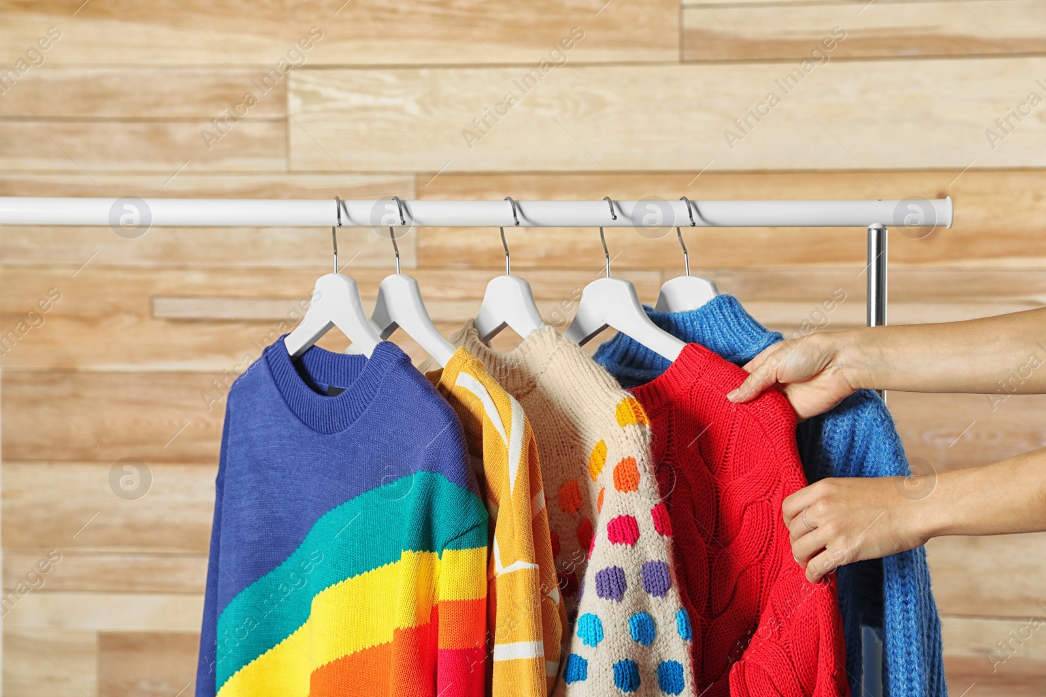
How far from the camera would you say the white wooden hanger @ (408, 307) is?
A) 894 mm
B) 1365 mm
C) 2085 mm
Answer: B
